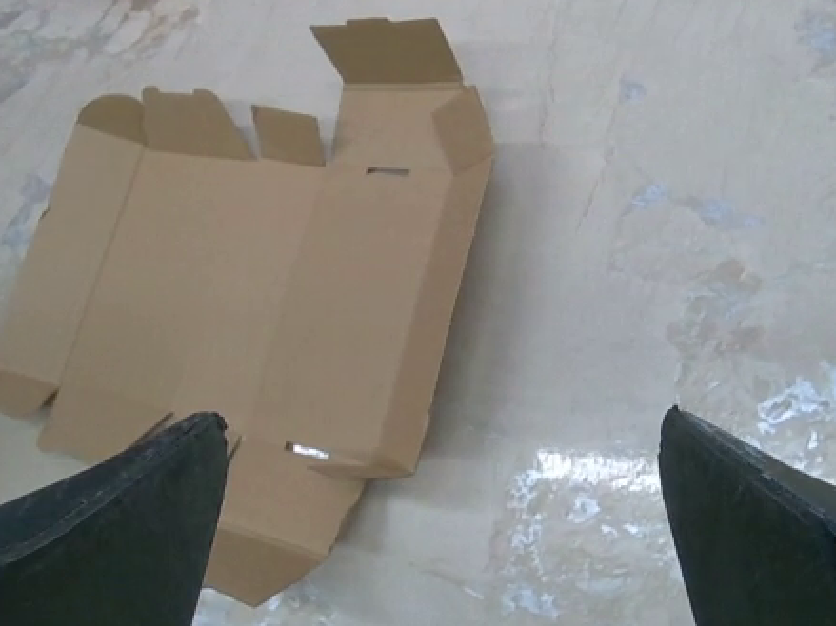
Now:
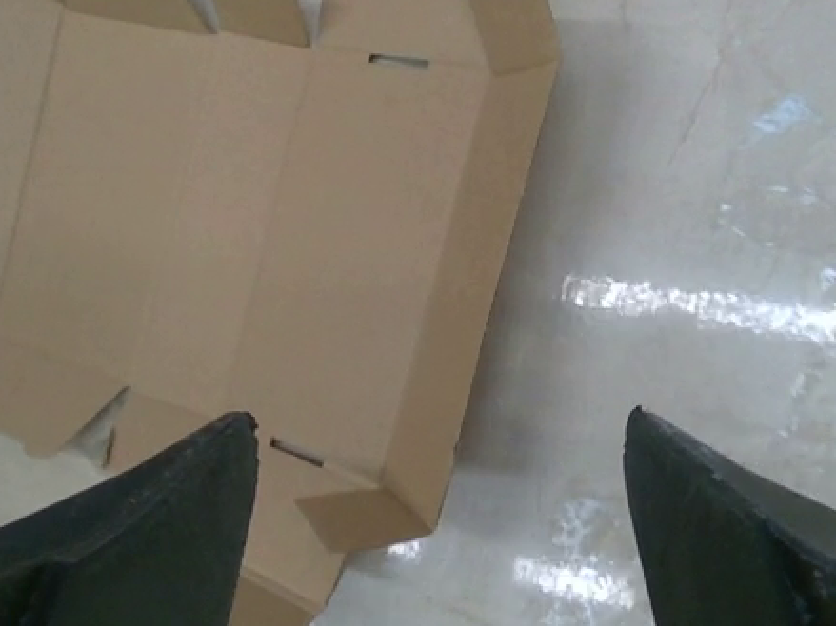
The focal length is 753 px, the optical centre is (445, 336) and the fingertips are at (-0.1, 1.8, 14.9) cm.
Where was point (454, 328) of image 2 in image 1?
[427, 338]
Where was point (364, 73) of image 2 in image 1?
[363, 180]
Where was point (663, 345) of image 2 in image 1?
[580, 352]
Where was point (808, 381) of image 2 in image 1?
[684, 369]
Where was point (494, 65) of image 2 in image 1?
[453, 168]
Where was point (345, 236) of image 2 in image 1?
[347, 291]
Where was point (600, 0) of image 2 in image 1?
[525, 130]
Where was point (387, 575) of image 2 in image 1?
[375, 547]
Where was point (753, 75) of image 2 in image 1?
[628, 172]
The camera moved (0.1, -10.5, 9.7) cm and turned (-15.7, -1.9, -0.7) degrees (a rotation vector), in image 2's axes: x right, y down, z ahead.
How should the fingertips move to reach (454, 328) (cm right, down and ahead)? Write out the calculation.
Match in image 1: (427, 338)
Lens distortion: small
With the camera's turn undone = (427, 338) rotated by (15.7, 1.9, 0.7) degrees = (453, 126)
Parallax in y = 126 − 328 = -202 px
Pixels from centre = 126 − 336 = -210 px
Depth = (focal length × move down − pixels from centre × move ahead) ÷ parallax = (753 × (-10.5) − (-210) × 9.7) ÷ (-202) = (-7906.5 − (-2037)) ÷ (-202) = -5869.5 ÷ (-202) = 29.1 cm
Right of the camera = (x − centre x) × depth ÷ focal length = (454 − 445) × 29.1 ÷ 753 = 0.3 cm
Down from the camera = (y − centre y) × depth ÷ focal length = (328 − 336) × 29.1 ÷ 753 = -0.3 cm
Offset = (right, down, depth) − fingertips = (0.3, -0.3, 29.1) − (-0.1, 1.8, 14.9) = (0.4, -2.1, 14.2) cm
If I closed now, would that point be between the fingertips? no
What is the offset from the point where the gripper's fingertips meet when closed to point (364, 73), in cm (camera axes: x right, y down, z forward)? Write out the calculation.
Match in image 1: (363, 180)
Lens distortion: small
With the camera's turn undone = (363, 180) rotated by (15.7, 1.9, 0.7) degrees = (385, -54)
Parallax in y = -54 − 73 = -127 px
Pixels from centre = -54 − 336 = -390 px
Depth = (focal length × move down − pixels from centre × move ahead) ÷ parallax = (753 × (-10.5) − (-390) × 9.7) ÷ (-127) = (-7906.5 − (-3783)) ÷ (-127) = -4123.5 ÷ (-127) = 32.5 cm
Right of the camera = (x − centre x) × depth ÷ focal length = (364 − 445) × 32.5 ÷ 753 = -3.5 cm
Down from the camera = (y − centre y) × depth ÷ focal length = (73 − 336) × 32.5 ÷ 753 = -11.4 cm
Offset = (right, down, depth) − fingertips = (-3.5, -11.4, 32.5) − (-0.1, 1.8, 14.9) = (-3.4, -13.2, 17.6) cm
If I closed now, would that point be between the fingertips? no
